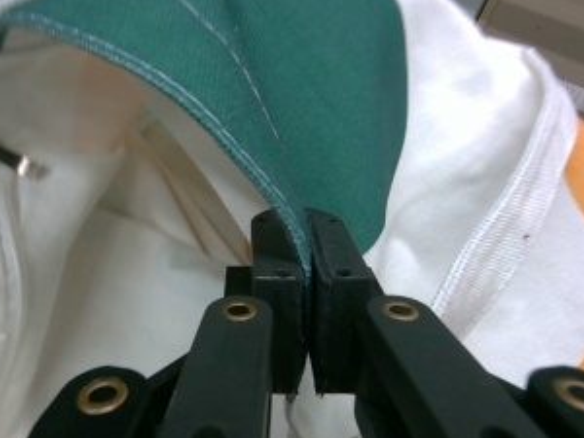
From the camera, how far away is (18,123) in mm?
170

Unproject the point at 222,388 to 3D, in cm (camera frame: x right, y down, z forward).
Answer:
(-0.9, 2.2, 5.4)

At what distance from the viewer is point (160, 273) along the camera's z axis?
21.8cm

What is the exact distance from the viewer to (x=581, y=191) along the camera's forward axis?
19.2cm

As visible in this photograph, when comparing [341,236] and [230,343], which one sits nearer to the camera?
[230,343]

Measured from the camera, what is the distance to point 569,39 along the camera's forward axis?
1239 mm

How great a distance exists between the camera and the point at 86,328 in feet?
0.67

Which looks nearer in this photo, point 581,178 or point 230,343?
point 230,343

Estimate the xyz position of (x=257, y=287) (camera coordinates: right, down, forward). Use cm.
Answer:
(-0.6, 1.3, 7.9)

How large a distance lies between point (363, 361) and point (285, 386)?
0.02 m

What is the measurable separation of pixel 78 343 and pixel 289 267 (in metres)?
0.17

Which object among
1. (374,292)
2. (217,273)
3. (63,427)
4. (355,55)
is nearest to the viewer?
(63,427)

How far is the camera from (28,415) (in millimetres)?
176

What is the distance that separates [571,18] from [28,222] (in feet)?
4.80

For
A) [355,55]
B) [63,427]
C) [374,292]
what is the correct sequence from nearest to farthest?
[63,427]
[374,292]
[355,55]

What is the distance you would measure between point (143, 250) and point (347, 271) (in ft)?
0.54

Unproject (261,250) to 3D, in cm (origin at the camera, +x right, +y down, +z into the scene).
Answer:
(-0.6, 0.7, 8.9)

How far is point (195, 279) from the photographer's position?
218mm

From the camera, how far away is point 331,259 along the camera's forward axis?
8.4 centimetres

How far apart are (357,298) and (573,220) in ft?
0.51

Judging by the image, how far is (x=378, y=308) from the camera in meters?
0.07

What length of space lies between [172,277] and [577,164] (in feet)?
0.64

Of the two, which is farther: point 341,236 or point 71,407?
point 341,236
